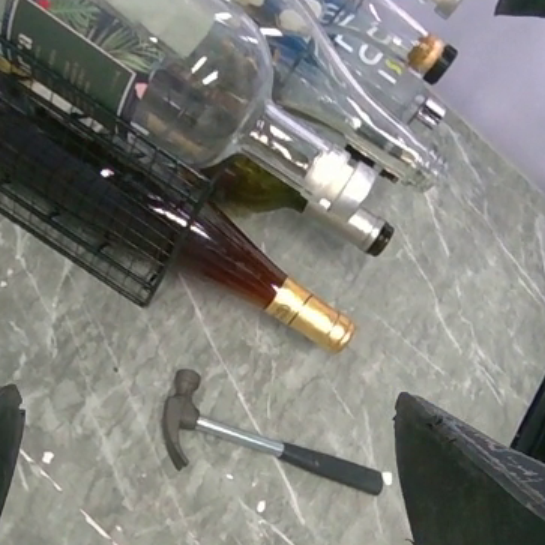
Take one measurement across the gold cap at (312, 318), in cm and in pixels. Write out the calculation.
Real span ≈ 6.1 cm
Edge pixels: (277, 294), (348, 342)
Apparent span = √((348 − 277)² + (342 − 294)²) = 86 px
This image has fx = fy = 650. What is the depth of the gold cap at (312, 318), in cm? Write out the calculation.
Depth = focal length × real span / apparent span = 650 × 6.1 / 86 = 46.1 cm
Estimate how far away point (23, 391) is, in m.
0.407
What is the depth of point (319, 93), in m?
0.426
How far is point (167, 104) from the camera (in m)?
0.329
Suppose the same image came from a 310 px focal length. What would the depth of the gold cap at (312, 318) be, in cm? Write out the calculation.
Depth = focal length × real span / apparent span = 310 × 6.1 / 86 = 22.0 cm
